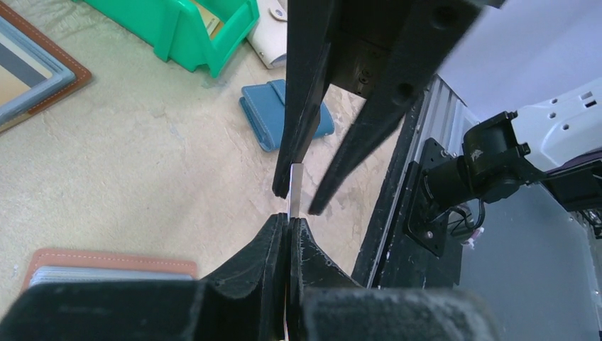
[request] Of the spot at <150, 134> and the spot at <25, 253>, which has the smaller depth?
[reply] The spot at <25, 253>.
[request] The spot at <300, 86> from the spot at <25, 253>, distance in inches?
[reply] 8.4 inches.
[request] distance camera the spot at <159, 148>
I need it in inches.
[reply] 10.8 inches.
